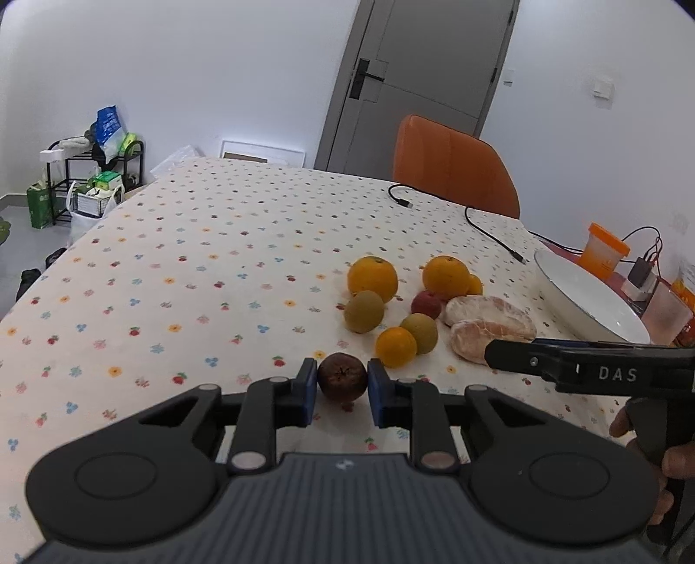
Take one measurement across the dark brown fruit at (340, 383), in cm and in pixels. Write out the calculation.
Real size ≈ 2.3 cm
Opposite edges: (334, 402), (349, 355)
Size in pixels = √((349 - 334)² + (402 - 355)²) = 49 px
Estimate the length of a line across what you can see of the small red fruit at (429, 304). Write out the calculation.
Real size ≈ 2.5 cm
Opposite edges: (412, 300), (442, 308)
Size in pixels = √((442 - 412)² + (308 - 300)²) = 31 px
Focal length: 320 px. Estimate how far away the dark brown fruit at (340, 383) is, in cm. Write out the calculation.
Depth = focal length × real size / size in pixels = 320 × 2.3 / 49 = 15.0 cm
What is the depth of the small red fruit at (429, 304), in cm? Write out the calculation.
Depth = focal length × real size / size in pixels = 320 × 2.5 / 31 = 25.8 cm
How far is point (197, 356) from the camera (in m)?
0.165
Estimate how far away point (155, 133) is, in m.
1.442
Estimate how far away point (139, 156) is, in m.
1.460
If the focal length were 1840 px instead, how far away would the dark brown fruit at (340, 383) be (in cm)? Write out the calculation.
Depth = focal length × real size / size in pixels = 1840 × 2.3 / 49 = 86.4 cm
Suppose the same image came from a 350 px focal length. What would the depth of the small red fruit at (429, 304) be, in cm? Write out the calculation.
Depth = focal length × real size / size in pixels = 350 × 2.5 / 31 = 28.2 cm
